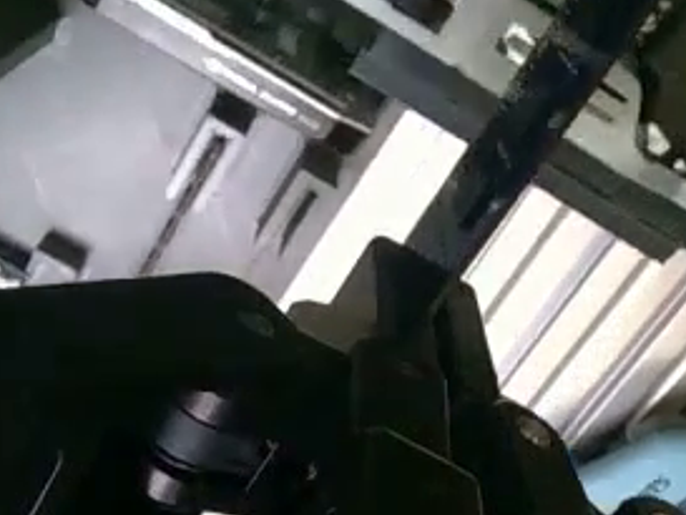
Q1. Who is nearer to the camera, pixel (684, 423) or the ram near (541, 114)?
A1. the ram near (541, 114)

